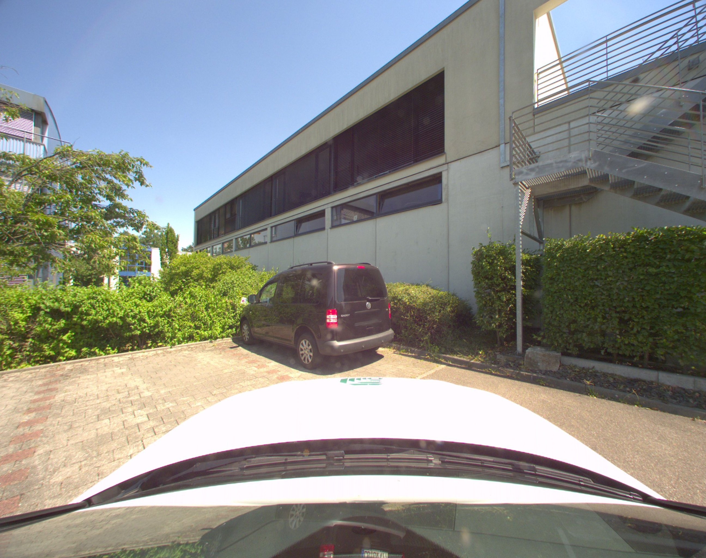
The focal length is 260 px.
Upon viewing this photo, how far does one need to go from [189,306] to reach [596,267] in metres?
8.40

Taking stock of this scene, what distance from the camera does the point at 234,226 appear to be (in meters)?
20.2

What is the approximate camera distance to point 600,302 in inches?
150

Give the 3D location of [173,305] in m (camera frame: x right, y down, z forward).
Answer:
(-4.49, 0.68, 6.41)

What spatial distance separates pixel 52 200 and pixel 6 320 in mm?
4341

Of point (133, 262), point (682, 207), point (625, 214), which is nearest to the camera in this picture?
point (682, 207)

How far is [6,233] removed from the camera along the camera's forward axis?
6.72 m

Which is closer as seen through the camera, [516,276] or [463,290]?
[516,276]

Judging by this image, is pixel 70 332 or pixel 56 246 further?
pixel 56 246

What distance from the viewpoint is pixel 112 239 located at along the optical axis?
7.54m

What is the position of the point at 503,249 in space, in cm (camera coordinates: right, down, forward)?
(288, -54, 522)

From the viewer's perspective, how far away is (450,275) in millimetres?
7880

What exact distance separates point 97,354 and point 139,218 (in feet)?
15.8

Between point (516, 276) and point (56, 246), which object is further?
point (56, 246)

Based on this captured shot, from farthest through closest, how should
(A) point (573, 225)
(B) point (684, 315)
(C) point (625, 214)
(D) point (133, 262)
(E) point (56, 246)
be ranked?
1. (D) point (133, 262)
2. (E) point (56, 246)
3. (A) point (573, 225)
4. (C) point (625, 214)
5. (B) point (684, 315)

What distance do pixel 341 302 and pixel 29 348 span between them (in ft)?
19.2

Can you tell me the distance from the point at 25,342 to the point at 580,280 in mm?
9603

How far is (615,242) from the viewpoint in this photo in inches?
148

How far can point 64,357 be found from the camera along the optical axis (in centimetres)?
510

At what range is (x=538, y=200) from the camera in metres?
6.16

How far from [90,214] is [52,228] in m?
0.88

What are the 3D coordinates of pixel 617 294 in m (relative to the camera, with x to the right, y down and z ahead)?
(3.61, 0.24, 3.68)

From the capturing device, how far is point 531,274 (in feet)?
17.5
